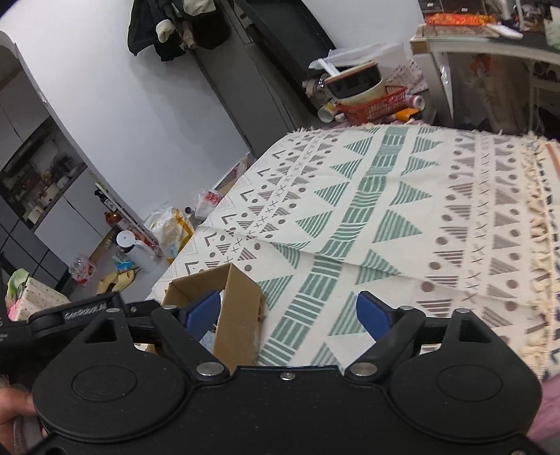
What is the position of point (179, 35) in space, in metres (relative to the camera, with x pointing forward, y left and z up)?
(1.027, 0.586, 1.056)

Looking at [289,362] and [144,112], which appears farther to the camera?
[144,112]

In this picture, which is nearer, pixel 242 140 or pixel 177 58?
pixel 177 58

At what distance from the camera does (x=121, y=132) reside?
3.864 ft

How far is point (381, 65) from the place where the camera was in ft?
2.088

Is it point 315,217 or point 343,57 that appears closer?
point 315,217

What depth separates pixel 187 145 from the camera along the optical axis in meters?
1.510

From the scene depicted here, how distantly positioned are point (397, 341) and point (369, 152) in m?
0.574

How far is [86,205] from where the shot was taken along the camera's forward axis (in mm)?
1975

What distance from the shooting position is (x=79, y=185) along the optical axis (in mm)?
1885

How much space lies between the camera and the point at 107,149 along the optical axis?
45.01 inches

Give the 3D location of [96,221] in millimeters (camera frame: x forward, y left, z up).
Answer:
(2084, 1898, 91)

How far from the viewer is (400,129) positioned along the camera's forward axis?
57.7cm

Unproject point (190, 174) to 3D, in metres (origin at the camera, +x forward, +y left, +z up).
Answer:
(1.566, 0.617, 0.356)

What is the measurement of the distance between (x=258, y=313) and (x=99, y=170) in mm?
1314

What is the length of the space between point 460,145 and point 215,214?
63.5 centimetres

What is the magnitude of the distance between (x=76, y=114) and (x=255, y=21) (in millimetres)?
1064

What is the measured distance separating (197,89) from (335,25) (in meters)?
1.016

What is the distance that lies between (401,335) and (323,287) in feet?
1.076

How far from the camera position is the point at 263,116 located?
1545 millimetres

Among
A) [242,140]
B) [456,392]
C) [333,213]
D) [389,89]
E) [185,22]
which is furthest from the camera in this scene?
[242,140]

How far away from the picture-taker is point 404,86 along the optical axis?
63.4 cm

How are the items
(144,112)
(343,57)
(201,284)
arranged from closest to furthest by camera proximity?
(201,284) → (343,57) → (144,112)
